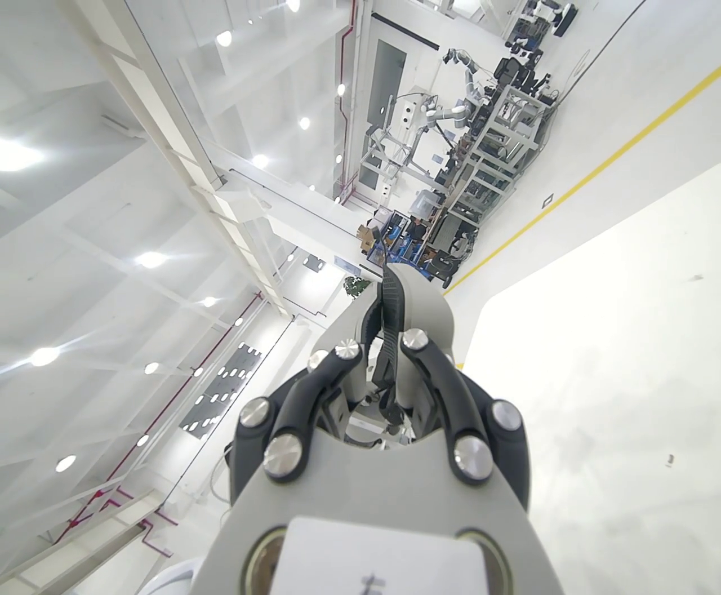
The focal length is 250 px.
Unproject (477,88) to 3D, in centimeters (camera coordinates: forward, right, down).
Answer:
(401.0, 152.1, -302.8)

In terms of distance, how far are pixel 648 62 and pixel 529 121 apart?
1.818m

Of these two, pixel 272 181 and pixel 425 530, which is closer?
pixel 425 530

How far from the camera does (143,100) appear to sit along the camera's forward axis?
2532mm

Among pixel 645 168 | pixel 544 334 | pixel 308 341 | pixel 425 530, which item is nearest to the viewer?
pixel 425 530

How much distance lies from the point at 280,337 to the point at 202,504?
3.544 meters

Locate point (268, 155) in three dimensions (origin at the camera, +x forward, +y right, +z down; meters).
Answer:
(4.392, -1.997, -2.150)

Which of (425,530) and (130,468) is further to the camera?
(130,468)

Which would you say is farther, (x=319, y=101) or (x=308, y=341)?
(x=308, y=341)

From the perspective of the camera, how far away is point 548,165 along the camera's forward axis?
9.243ft

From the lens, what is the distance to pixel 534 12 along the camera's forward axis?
430.9 cm

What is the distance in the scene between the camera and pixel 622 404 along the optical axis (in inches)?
11.78

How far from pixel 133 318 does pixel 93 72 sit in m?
3.179

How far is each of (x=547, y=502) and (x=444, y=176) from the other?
15.764 ft

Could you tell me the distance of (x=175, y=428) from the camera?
18.349ft

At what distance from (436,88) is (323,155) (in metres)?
2.658

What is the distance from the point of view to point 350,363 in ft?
0.275

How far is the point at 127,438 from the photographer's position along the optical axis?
4991 mm

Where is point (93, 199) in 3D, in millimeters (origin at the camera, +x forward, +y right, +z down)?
(2801, -3226, -877)

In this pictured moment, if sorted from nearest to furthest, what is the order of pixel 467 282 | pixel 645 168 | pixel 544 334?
pixel 544 334, pixel 645 168, pixel 467 282

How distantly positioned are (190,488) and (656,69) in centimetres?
906.9

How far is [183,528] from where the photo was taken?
497.1 centimetres

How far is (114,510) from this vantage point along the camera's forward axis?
470.3cm
